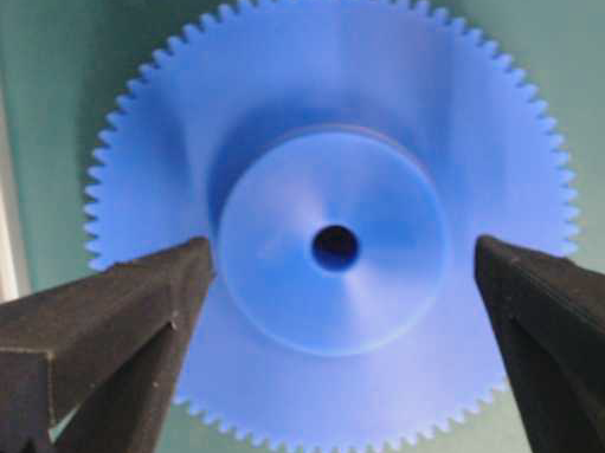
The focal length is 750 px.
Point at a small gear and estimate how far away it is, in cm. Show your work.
Pixel: (332, 234)
Opposite edges: (210, 14), (463, 413)
Span in pixels = sqrt((463 - 210)^2 + (413 - 14)^2) = 472 px
Physical span: about 13.4 cm
Depth = focal length * physical span / span in pixels = 750 * 13.4 / 472 = 21.3 cm
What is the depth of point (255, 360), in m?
0.215
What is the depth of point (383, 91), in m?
0.200
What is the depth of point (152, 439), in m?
0.132
